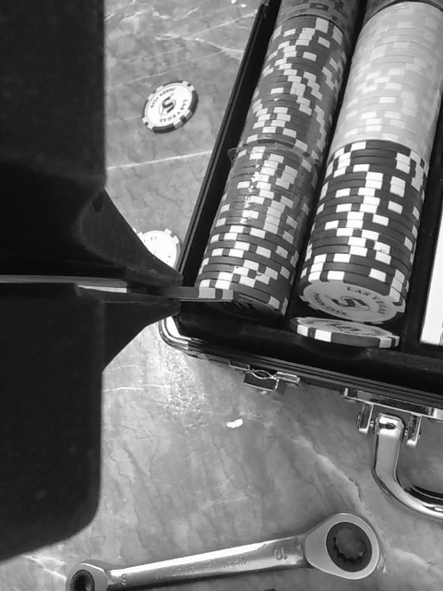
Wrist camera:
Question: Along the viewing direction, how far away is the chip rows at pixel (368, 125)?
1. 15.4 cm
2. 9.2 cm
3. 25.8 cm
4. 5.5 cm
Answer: 1. 15.4 cm

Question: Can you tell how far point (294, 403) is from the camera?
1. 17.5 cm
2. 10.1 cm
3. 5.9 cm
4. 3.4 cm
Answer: 1. 17.5 cm

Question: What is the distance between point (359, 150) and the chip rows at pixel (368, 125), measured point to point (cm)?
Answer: 1.1 cm

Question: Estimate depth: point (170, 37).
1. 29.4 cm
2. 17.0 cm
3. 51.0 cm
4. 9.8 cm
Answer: 1. 29.4 cm

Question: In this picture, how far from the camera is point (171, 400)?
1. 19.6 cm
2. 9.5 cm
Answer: 1. 19.6 cm

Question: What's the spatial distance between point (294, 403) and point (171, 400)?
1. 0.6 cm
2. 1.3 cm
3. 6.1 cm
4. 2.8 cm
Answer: 3. 6.1 cm

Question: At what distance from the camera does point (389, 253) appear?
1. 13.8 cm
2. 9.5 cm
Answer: 1. 13.8 cm

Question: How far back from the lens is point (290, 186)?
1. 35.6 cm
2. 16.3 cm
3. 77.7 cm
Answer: 2. 16.3 cm

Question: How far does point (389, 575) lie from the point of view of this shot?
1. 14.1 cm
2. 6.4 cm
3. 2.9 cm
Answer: 1. 14.1 cm

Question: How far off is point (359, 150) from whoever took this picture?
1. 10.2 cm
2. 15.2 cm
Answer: 2. 15.2 cm

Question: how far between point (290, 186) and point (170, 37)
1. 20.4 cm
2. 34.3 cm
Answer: 1. 20.4 cm

